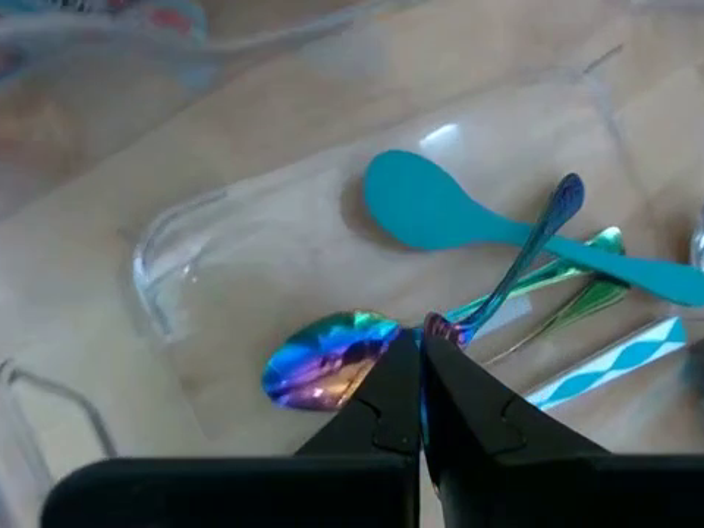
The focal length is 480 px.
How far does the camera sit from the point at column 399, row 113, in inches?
7.9 inches

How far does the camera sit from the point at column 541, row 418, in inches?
2.6 inches

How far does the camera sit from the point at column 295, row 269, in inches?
7.2 inches

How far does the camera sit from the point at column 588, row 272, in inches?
8.2 inches

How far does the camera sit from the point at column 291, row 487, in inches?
1.4 inches

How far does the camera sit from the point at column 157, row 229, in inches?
6.7 inches

